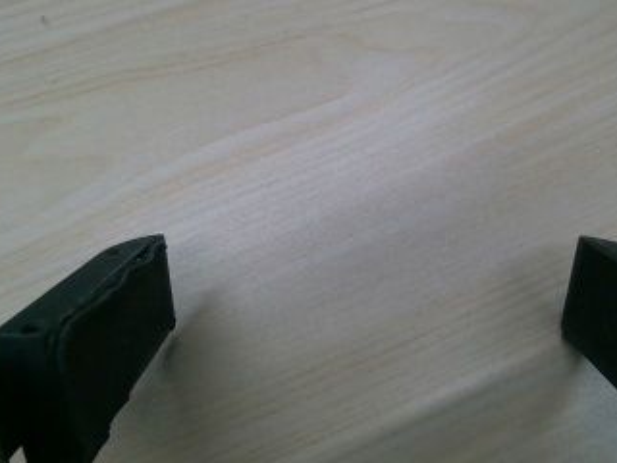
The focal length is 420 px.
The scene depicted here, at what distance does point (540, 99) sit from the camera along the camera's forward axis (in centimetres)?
11.5

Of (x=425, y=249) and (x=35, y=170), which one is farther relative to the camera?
(x=35, y=170)

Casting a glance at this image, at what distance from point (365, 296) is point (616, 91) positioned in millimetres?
93

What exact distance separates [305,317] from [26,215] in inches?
3.24

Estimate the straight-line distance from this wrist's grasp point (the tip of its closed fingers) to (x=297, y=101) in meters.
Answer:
0.049

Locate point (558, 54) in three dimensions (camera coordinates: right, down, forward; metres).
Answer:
(0.075, -0.053, 0.120)

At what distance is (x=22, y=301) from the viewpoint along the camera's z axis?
0.357ft

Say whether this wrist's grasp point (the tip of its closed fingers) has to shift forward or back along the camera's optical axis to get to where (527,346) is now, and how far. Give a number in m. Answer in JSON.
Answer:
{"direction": "back", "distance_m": 0.019}

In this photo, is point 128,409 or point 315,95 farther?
point 315,95

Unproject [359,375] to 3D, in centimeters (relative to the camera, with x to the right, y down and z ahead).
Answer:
(1.2, 3.2, 9.4)

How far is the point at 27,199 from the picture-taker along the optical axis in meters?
0.119

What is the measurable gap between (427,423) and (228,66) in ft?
0.370

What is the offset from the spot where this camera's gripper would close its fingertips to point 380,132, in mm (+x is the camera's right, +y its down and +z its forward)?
(4, -34, 3)

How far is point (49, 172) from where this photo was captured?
0.398 ft

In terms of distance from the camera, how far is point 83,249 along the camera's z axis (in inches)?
4.38

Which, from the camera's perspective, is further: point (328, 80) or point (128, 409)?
point (328, 80)

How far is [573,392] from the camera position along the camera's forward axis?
0.289 feet

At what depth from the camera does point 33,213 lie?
4.60 inches

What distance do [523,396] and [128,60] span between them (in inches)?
5.73

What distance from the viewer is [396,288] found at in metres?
0.099

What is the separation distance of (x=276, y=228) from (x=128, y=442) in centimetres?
5.9

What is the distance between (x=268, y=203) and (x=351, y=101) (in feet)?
0.128

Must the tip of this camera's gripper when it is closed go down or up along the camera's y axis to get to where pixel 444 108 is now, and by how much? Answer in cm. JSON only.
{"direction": "up", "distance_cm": 4.1}

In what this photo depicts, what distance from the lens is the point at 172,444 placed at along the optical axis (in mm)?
93

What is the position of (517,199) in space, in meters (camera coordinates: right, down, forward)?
(0.054, -0.008, 0.105)
